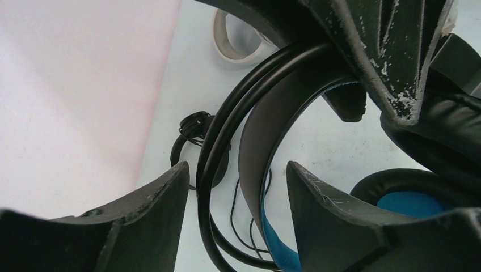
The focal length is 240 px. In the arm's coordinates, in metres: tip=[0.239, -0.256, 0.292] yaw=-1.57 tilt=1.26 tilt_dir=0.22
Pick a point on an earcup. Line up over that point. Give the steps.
Earcup: pixel (439, 141)
Where the gripper would land: (346, 193)
Offset right in the image ≈ 0.103 m
Offset up in the image ≈ 0.010 m
Image right, in the arm's axes = (cos(yaw), sin(yaw)) = (cos(-1.57), sin(-1.57)) = (0.001, -1.000)
Image up, in the arm's axes = (-sin(yaw), cos(yaw)) = (1.000, 0.001)
Move = offset right * image right + offset up * image up = 0.103 * (0.001, -1.000) + 0.010 * (1.000, 0.001) = (0.010, -0.103) m
Goal = tip + move = (0.239, -0.256) + (0.010, -0.103) = (0.249, -0.359) m
Length of the move = sqrt(0.010^2 + (-0.103)^2) = 0.103 m
Lined up already (within 0.02 m)? 0.103 >= 0.02, so no
